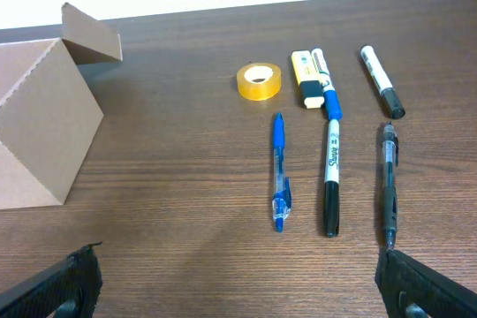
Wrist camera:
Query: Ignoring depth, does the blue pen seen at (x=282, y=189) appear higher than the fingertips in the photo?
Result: Yes.
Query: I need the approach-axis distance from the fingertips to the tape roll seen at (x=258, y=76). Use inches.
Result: Close to 11.6 inches.
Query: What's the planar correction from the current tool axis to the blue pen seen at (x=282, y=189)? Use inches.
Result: The gripper should go 1.4 inches to the right and 2.3 inches down.
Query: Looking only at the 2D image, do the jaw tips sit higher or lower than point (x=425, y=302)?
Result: In the 2D image, the jaw tips appear higher than point (x=425, y=302).
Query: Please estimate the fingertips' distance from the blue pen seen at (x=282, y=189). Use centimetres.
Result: It measures 16.2 centimetres.
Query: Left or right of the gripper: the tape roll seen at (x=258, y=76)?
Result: The answer is right.
